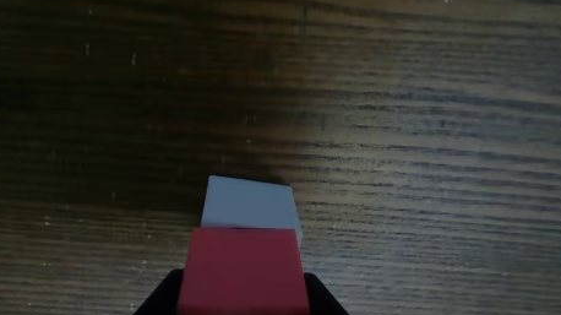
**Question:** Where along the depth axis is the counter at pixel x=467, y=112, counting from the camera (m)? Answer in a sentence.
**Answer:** In this image, the depth of the counter at pixel x=467, y=112 is roughly 0.124 m.

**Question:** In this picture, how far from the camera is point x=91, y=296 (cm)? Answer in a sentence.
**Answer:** The distance between the lens and point x=91, y=296 is 13.4 cm.

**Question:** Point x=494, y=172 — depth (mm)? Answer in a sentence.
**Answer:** Seen from the camera, point x=494, y=172 lies at a depth of 132 mm.

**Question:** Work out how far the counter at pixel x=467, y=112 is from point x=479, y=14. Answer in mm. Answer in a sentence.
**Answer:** Measured point to point, the counter at pixel x=467, y=112 and point x=479, y=14 are 28 mm apart.

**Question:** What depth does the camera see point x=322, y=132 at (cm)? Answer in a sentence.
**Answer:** Point x=322, y=132 sits 12.1 cm from the camera.

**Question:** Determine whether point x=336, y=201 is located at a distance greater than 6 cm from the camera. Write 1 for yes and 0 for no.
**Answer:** 1

